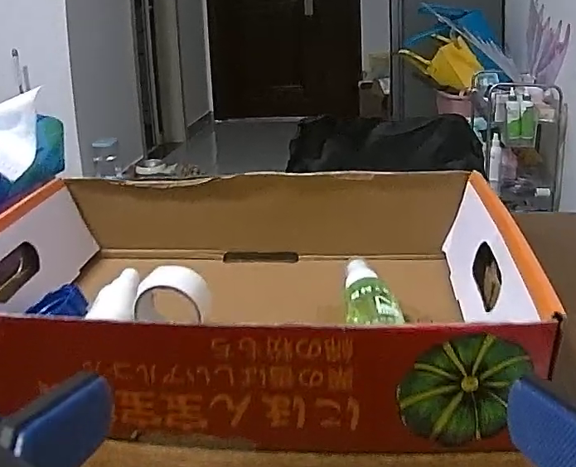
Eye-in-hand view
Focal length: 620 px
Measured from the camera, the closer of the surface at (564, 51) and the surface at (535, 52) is the surface at (564, 51).
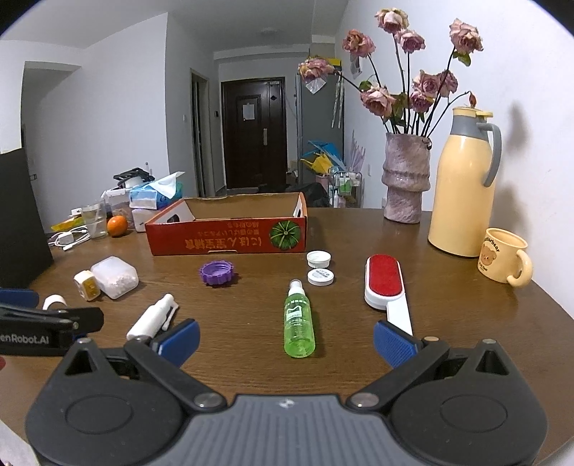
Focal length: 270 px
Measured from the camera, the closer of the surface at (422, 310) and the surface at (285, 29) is the surface at (422, 310).
